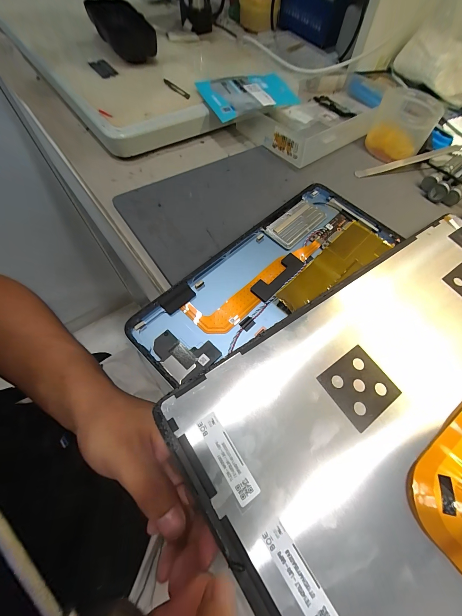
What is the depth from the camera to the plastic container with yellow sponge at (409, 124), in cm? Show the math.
Edge pixels: (420, 90), (384, 163)
True size across the view ≈ 9.3 cm
Size in the image = √((420 − 384)² + (163 − 90)²) = 81 px
Focal length ≈ 250 px
Depth = focal length × true size ÷ size in the image = 250 × 9.3 ÷ 81 = 28.7 cm
